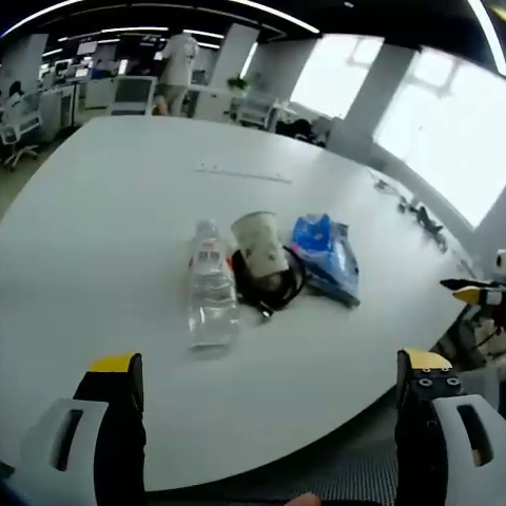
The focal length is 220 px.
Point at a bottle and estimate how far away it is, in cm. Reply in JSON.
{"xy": [214, 310], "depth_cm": 25.8}
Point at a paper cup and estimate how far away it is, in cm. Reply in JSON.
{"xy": [256, 232], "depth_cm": 28.7}
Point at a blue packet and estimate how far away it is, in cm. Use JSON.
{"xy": [319, 241], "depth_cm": 39.3}
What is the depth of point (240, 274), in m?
0.312
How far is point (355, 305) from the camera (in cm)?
34.8
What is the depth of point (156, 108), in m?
1.772
